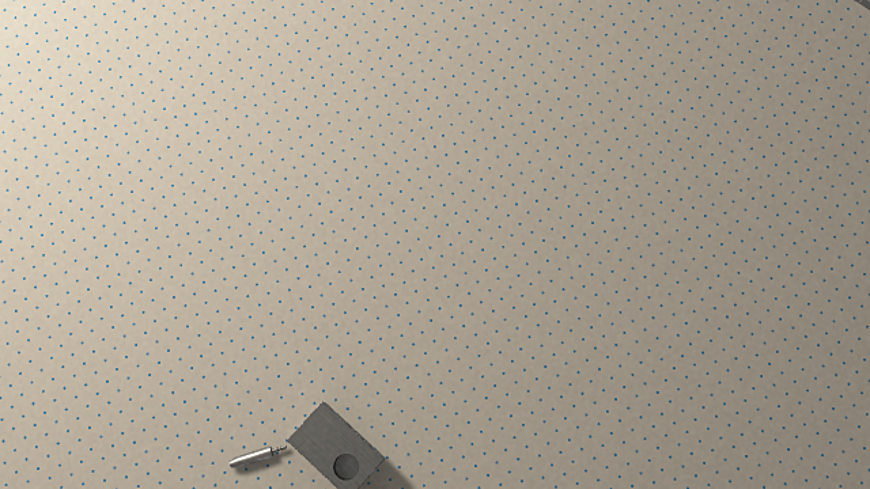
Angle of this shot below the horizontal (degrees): 79
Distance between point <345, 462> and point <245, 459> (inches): 3.6
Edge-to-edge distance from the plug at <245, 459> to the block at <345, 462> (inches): 0.2
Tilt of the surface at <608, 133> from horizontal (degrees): 0
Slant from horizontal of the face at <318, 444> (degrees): 0
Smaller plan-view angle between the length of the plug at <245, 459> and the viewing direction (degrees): 72
